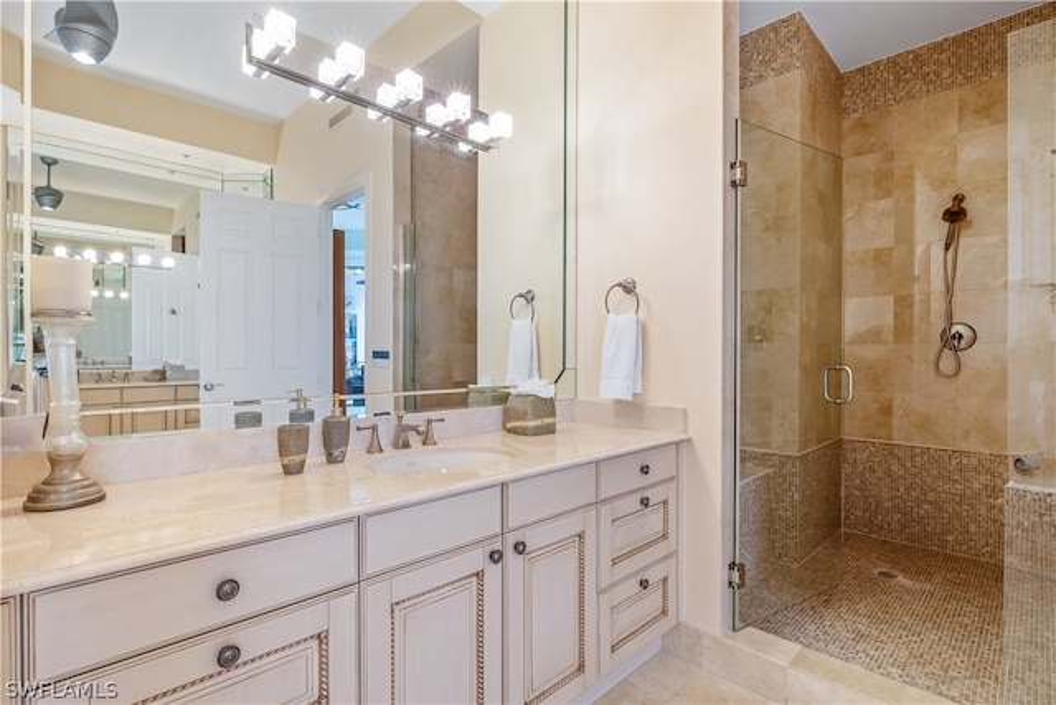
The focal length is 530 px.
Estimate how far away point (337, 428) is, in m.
1.479
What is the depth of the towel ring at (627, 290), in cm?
213.9
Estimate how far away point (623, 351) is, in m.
2.072
